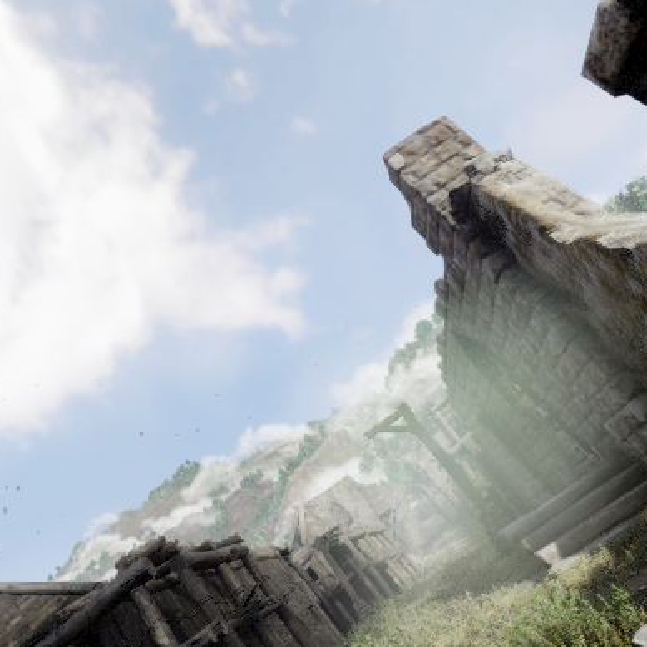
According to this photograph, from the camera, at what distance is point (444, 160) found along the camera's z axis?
956 centimetres

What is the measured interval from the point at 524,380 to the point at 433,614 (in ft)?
17.8

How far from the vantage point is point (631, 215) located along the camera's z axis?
272 inches

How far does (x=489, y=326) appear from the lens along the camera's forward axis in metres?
11.5

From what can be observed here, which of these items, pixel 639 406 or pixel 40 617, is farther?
pixel 40 617

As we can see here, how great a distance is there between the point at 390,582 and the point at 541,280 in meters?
40.3

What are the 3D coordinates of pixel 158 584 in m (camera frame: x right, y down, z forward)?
(-5.37, 8.51, 16.17)

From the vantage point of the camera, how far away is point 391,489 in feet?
252

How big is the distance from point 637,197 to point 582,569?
34.1 metres

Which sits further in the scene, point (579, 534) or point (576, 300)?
point (579, 534)

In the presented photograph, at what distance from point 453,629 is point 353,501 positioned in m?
46.6

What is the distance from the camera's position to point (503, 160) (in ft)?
27.1

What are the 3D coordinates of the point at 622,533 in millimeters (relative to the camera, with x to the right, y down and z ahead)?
(4182, 3000, 7797)

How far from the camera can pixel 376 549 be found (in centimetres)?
3663

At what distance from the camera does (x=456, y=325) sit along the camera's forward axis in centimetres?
1323

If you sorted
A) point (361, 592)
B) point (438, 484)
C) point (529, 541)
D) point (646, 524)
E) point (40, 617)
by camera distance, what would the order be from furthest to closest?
point (438, 484) → point (361, 592) → point (40, 617) → point (529, 541) → point (646, 524)

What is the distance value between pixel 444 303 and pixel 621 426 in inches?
208

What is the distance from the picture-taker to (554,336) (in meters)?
8.26

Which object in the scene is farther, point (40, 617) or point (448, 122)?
point (40, 617)

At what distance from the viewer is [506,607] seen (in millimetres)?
8090

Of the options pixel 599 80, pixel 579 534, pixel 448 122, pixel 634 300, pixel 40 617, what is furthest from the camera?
pixel 40 617

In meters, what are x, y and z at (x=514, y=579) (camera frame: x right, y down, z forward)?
(3.47, 4.75, 9.86)

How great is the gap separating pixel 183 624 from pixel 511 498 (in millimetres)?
13079
